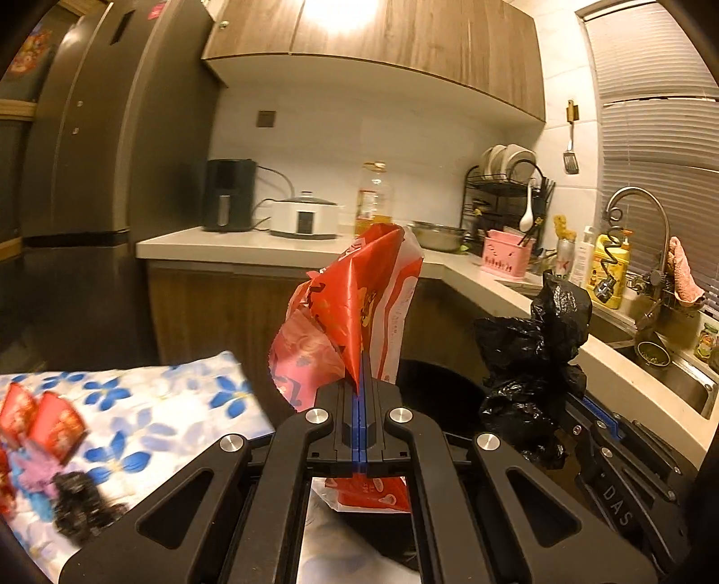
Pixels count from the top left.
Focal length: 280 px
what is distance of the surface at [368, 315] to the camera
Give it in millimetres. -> 128 mm
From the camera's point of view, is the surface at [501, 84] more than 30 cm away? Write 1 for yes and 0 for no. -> 1
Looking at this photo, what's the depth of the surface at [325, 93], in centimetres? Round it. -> 109 cm
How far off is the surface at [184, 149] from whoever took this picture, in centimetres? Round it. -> 84 cm
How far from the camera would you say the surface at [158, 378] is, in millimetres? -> 380 mm
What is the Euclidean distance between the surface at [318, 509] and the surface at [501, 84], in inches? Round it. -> 58 in
